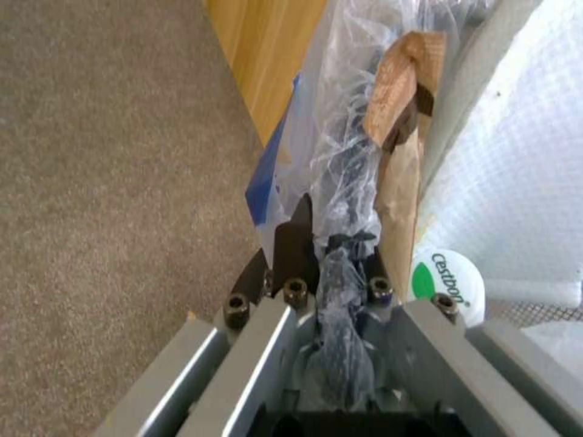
between the spot at (x=238, y=225) and the spot at (x=300, y=179) which is further from camera Answer: the spot at (x=238, y=225)
between the spot at (x=353, y=369) and the spot at (x=320, y=124) which is further from camera Answer: the spot at (x=320, y=124)
between the spot at (x=159, y=216) and the spot at (x=277, y=359) which is further from camera Answer: the spot at (x=159, y=216)
What's the depth of the spot at (x=302, y=25) in this frame? Give it in cm. Answer: 39.9cm
How far do you reckon the spot at (x=320, y=124) is from the spot at (x=159, y=216)? Give it in cm. Answer: 33.1cm
In the actual world, the spot at (x=300, y=179) is how far from the spot at (x=302, y=25)? Give it in cm. Answer: 31.1cm
